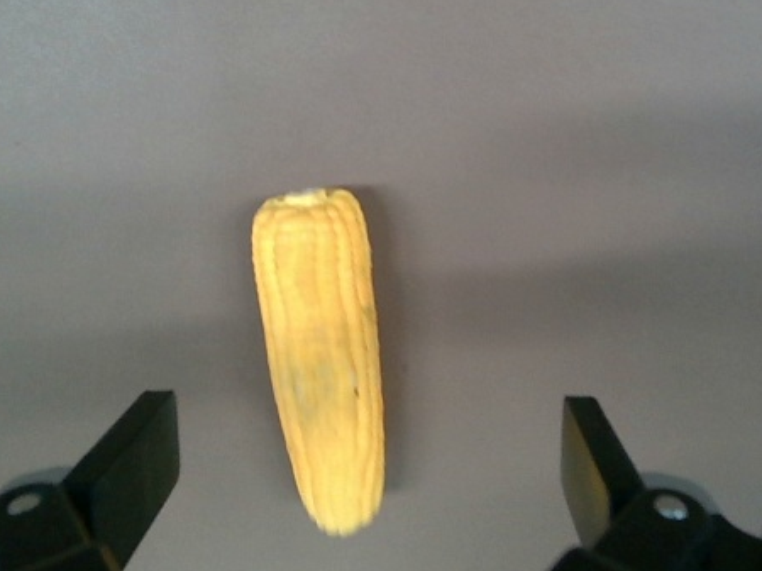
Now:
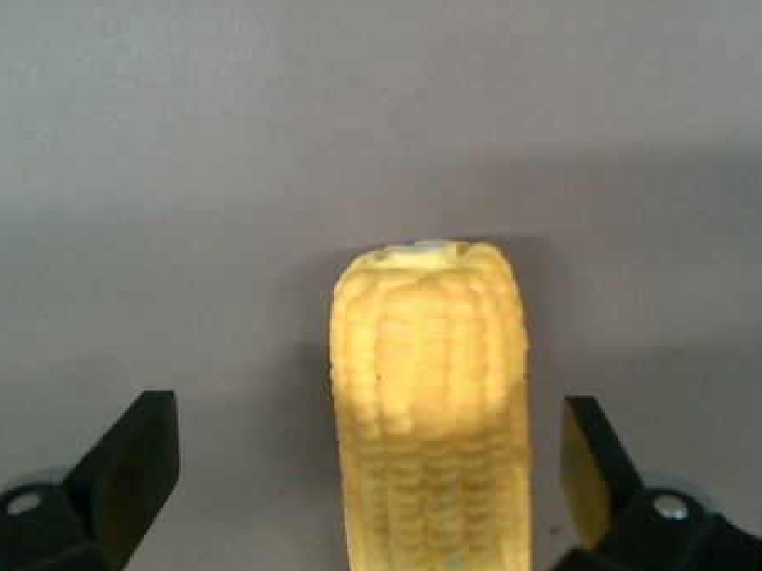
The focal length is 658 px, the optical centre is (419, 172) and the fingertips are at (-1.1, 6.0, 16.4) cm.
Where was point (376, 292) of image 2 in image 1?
[274, 220]
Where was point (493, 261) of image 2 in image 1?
[347, 200]
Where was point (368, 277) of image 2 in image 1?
[270, 210]
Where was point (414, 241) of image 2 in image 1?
[302, 188]
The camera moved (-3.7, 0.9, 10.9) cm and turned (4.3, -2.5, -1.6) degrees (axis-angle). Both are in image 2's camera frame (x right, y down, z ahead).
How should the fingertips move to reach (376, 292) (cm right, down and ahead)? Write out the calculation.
Same point in image 1: (274, 220)
Lens distortion: small
Corrected for the turn = (274, 220) rotated by (-4.3, 2.5, 1.6) degrees = (301, 266)
Parallax in x = 301 - 376 = -75 px
Pixels from centre = 301 - 419 = -118 px
Depth = (focal length * move right - pixels from centre * move ahead) / parallax = (658 * (-3.7) - (-118) * 10.9) / (-75) = (-2434.6 - (-1286.2)) / (-75) = -1148.4 / (-75) = 15.3 cm
Right of the camera = (x - centre x) * depth / focal length = (376 - 419) * 15.3 / 658 = -1.0 cm
Down from the camera = (y - centre y) * depth / focal length = (292 - 172) * 15.3 / 658 = 2.8 cm
From the fingertips = (right, down, depth) - fingertips = (-1.0, 2.8, 15.3) - (-1.1, 6.0, 16.4) = (0.1, -3.2, -1.1) cm
If I closed now, would that point be between the fingertips? no
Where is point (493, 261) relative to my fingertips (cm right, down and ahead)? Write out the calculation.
Same point in image 1: (347, 200)
Lens distortion: small
Corrected for the turn = (347, 200) rotated by (-4.3, 2.5, 1.6) degrees = (374, 248)
Parallax in x = 374 - 493 = -119 px
Pixels from centre = 374 - 419 = -45 px
Depth = (focal length * move right - pixels from centre * move ahead) / parallax = (658 * (-3.7) - (-45) * 10.9) / (-119) = (-2434.6 - (-490.5)) / (-119) = -1944.1 / (-119) = 16.3 cm
Right of the camera = (x - centre x) * depth / focal length = (493 - 419) * 16.3 / 658 = 1.8 cm
Down from the camera = (y - centre y) * depth / focal length = (261 - 172) * 16.3 / 658 = 2.2 cm
From the fingertips = (right, down, depth) - fingertips = (1.8, 2.2, 16.3) - (-1.1, 6.0, 16.4) = (2.9, -3.8, -0.1) cm
If I closed now, would that point be between the fingertips? no
